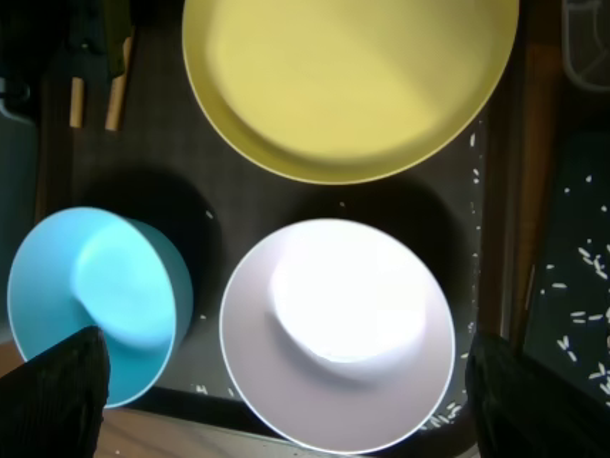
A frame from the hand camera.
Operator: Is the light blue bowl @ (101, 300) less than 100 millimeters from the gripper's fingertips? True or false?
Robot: False
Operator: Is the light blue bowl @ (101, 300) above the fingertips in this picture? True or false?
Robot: True.
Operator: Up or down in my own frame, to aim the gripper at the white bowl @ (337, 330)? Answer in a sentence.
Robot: Go down.
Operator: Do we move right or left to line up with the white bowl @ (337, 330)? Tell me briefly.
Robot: right
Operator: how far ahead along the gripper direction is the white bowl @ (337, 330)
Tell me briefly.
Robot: Close to 144 millimeters.
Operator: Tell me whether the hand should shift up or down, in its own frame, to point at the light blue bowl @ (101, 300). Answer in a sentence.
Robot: Move down.
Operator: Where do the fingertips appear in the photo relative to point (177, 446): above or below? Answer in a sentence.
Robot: The fingertips appear above point (177, 446) in the photo.
